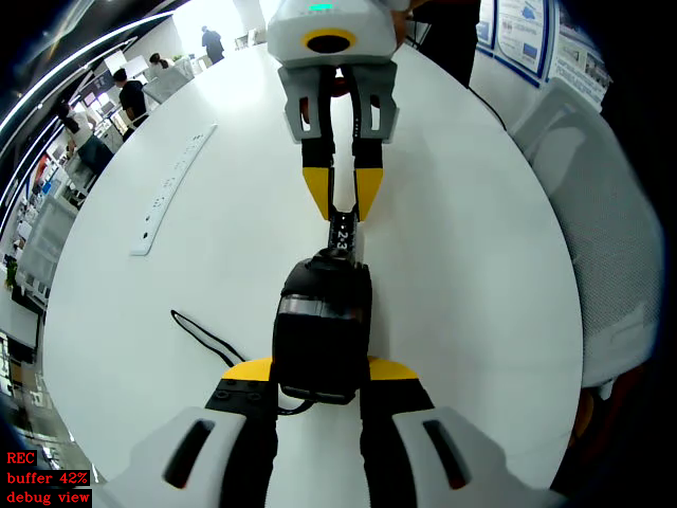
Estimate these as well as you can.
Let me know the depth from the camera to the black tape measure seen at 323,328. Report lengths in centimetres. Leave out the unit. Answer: 8.8
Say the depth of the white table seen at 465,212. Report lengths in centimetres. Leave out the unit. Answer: 20.4
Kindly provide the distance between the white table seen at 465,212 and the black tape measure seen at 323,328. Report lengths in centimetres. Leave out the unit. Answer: 20.4
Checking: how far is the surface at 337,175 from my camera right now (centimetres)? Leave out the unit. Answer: 24.1
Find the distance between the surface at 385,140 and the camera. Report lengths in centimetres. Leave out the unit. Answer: 14.6
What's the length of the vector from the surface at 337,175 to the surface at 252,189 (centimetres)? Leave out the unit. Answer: 10.3
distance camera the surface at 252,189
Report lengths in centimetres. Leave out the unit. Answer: 24.7
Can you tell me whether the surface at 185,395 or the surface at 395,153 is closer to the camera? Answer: surface at 185,395
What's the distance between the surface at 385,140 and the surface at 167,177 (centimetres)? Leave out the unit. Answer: 36.5
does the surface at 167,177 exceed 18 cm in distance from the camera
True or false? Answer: true
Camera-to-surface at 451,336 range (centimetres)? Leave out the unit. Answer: 15.5
